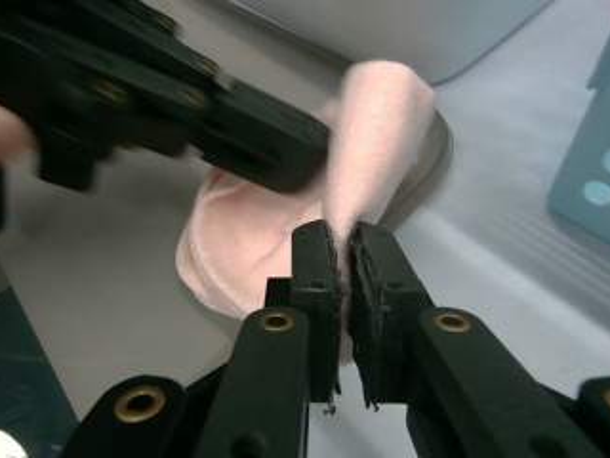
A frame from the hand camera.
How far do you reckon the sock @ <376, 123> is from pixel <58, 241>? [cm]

approximately 15.7cm

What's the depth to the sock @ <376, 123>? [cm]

approximately 9.3cm

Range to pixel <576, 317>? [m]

approximately 0.134m

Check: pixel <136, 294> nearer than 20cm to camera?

yes

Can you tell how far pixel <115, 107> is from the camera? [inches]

approximately 4.0in

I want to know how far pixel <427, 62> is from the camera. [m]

approximately 0.184m

